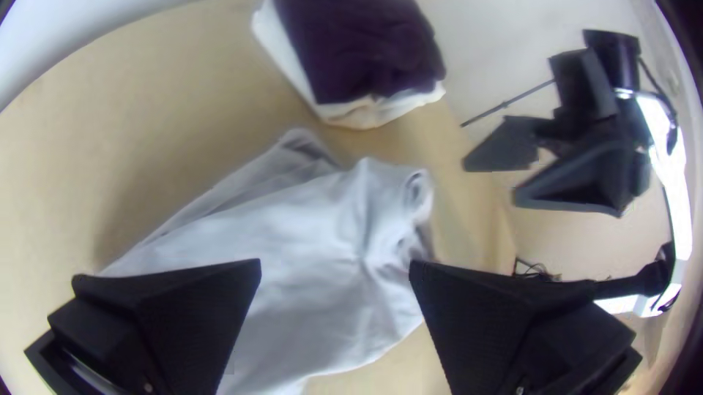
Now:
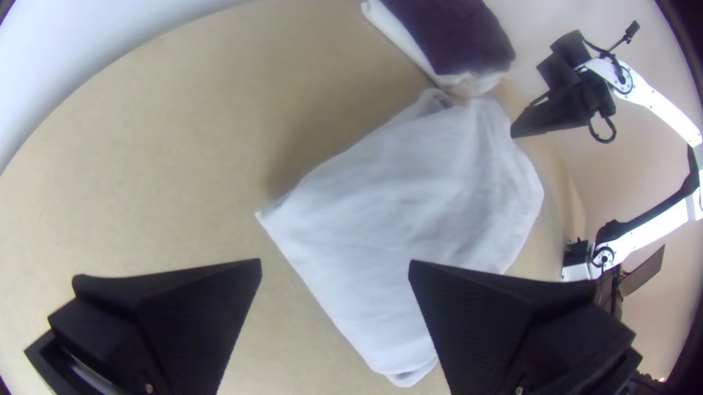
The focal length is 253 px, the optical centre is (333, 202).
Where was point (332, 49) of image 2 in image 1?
[191, 83]
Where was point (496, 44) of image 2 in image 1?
[420, 61]
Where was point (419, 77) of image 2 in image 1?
[295, 110]
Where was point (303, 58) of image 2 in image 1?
[154, 100]
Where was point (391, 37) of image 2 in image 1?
[275, 58]
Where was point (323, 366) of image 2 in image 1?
out of view
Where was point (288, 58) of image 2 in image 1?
[138, 103]
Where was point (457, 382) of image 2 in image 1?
on the gripper
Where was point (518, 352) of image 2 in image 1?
on the gripper
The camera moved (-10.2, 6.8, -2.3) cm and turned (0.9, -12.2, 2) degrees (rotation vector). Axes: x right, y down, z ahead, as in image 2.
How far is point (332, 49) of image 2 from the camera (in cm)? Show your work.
Same point in image 1: (191, 83)
Lens distortion: too large to triangulate
Depth ≈ 26.2 cm
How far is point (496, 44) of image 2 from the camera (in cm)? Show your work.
Same point in image 1: (420, 61)
Lens distortion: too large to triangulate
Depth ≈ 29.7 cm
